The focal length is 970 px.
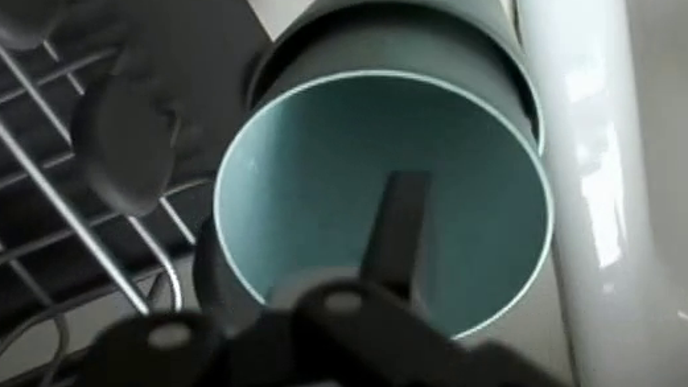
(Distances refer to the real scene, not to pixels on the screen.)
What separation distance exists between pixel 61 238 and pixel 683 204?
0.896 ft

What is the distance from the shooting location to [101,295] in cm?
44.5

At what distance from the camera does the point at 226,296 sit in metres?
0.336

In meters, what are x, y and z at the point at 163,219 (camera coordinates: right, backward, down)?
(-0.071, -0.415, 0.010)

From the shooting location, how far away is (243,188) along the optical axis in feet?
0.866

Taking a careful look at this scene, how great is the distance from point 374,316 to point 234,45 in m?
0.296

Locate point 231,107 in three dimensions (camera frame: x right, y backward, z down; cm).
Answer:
(-4.5, -41.0, -3.6)

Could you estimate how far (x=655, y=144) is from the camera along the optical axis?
1.906 ft

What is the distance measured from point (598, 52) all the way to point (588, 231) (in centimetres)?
9.4

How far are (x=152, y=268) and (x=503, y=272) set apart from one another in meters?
0.214

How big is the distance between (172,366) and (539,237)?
0.149 meters

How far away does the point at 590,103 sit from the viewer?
406 millimetres

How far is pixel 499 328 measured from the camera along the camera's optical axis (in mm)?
493

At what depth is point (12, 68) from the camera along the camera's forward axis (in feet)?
1.233

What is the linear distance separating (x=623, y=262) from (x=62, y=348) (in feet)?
0.820

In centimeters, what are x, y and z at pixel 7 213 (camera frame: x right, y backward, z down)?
(-13.3, -42.4, 0.6)

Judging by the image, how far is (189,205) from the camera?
41.7cm

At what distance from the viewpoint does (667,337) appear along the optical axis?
0.475 meters

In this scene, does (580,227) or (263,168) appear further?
(580,227)
